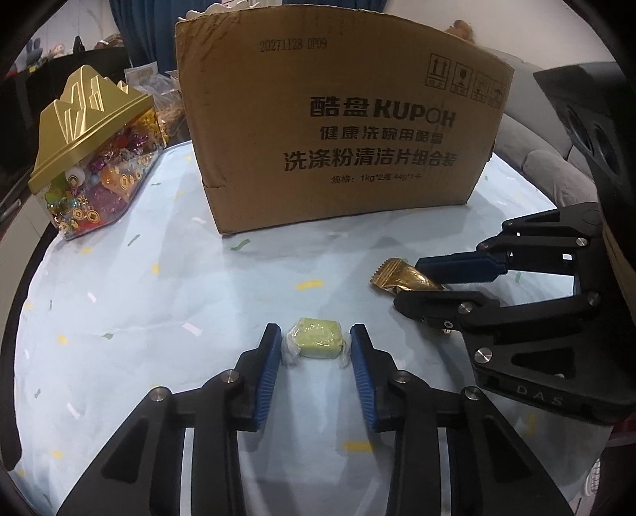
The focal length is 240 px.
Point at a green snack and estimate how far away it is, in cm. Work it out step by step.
Pixel: (317, 337)
Edge pixels: (288, 335), (343, 341)
Size in the image = √((343 - 288)² + (341 - 335)²) = 55 px
Physical size ≈ 2.7 cm
Distance from the camera = focal length × physical size / size in the image = 240 × 2.7 / 55 = 11.8 cm
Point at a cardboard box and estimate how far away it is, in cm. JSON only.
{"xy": [318, 112], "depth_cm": 11.4}
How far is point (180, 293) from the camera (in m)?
0.141
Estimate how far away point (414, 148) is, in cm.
14.5
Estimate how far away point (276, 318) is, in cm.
13.3
